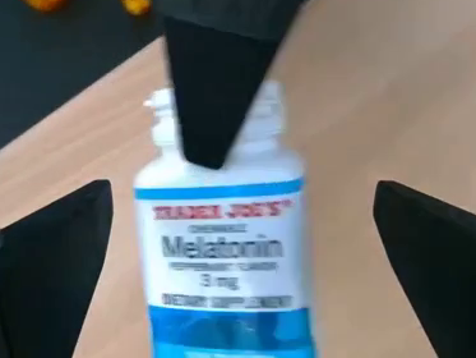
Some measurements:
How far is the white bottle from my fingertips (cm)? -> 1 cm
